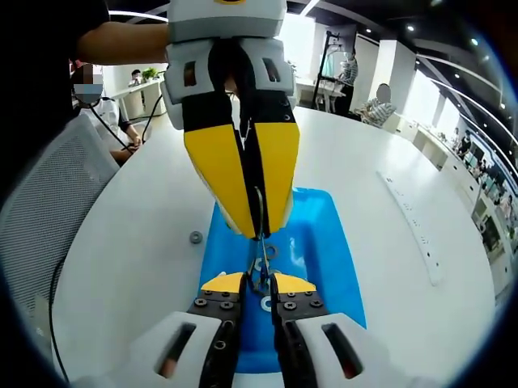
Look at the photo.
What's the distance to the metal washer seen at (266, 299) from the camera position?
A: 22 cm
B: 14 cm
B
